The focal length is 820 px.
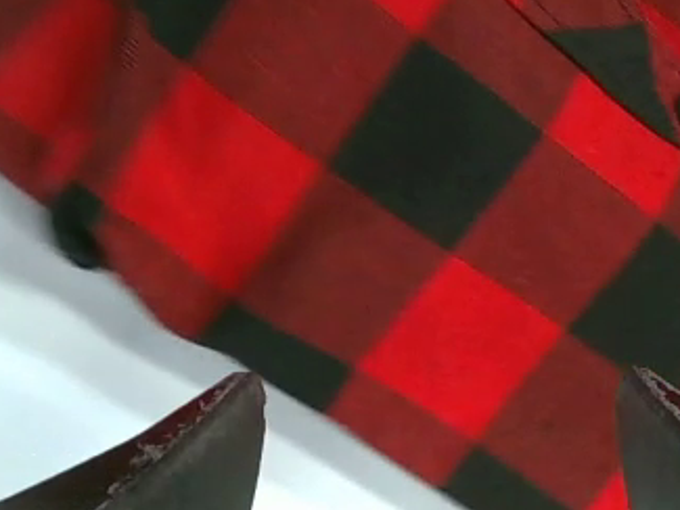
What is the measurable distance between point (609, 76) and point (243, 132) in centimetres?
9.4

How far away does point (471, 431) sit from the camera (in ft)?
0.706

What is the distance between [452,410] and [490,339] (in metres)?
0.021

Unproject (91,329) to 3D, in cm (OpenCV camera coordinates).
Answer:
(-6.4, 1.9, 22.5)

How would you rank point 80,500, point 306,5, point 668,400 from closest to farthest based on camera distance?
point 80,500
point 668,400
point 306,5

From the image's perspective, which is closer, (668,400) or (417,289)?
(668,400)

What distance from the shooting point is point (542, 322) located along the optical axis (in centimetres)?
21.5

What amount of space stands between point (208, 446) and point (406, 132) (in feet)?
0.364

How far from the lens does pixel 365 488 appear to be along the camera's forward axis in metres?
0.237

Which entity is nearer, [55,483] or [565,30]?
[55,483]

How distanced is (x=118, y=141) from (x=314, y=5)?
5.6cm

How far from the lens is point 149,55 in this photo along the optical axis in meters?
0.203

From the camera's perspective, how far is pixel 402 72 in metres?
0.205

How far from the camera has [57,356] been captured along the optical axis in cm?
22.2

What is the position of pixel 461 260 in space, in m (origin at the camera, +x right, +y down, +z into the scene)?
(0.031, 0.001, 0.210)

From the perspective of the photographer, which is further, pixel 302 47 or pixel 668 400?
pixel 302 47

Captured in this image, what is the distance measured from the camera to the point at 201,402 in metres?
0.130

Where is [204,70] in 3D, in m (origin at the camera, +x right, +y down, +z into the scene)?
(-0.031, -0.044, 0.203)

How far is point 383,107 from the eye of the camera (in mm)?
206

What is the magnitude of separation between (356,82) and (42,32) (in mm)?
78

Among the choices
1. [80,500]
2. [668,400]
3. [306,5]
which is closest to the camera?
[80,500]

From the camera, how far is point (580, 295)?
0.703 feet

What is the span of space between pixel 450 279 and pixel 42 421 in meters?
0.111
